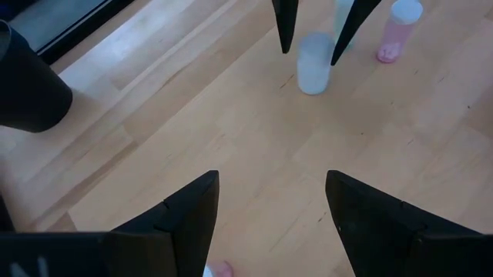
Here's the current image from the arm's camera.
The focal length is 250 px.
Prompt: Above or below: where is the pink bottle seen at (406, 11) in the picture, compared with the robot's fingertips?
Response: In the picture, the pink bottle seen at (406, 11) is above the robot's fingertips.

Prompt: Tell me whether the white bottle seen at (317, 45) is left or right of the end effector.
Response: Right, that's it.

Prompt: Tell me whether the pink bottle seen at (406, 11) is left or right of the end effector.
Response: Right, that's it.

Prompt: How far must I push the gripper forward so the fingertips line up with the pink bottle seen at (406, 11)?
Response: Approx. 15.8 centimetres.

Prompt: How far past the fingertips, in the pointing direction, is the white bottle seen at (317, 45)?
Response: Approximately 15.4 centimetres.

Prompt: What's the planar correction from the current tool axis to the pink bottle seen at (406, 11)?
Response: The in-plane displacement from the gripper axis to the pink bottle seen at (406, 11) amounts to 13.4 centimetres to the right and 9.0 centimetres up.

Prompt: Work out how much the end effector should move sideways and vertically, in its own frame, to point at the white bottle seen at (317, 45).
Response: Move the gripper 5.4 centimetres to the right and 6.0 centimetres up.

